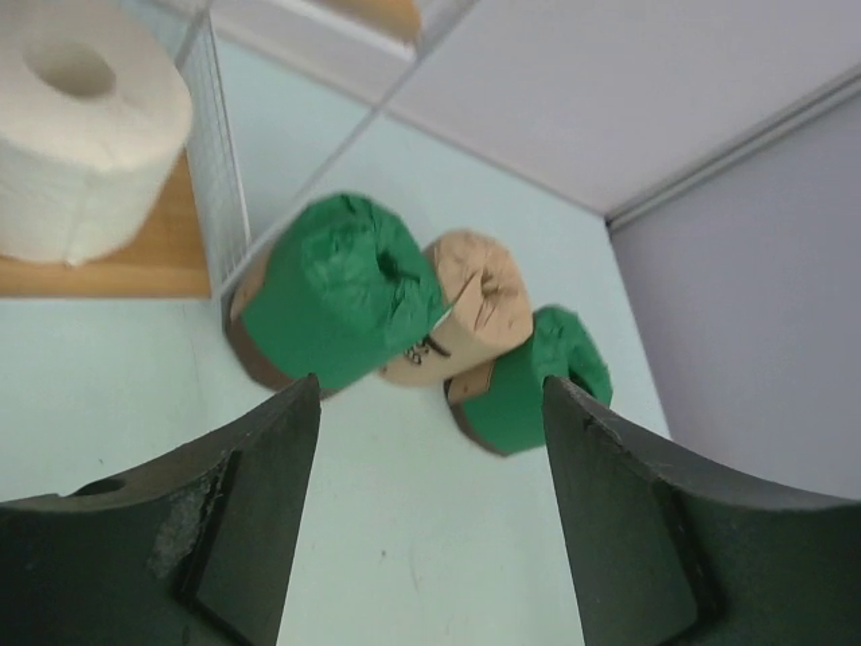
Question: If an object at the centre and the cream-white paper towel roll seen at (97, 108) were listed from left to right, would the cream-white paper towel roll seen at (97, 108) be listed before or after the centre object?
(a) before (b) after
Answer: a

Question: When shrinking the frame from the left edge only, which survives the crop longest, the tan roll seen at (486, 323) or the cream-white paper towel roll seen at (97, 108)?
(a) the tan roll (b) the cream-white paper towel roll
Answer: a

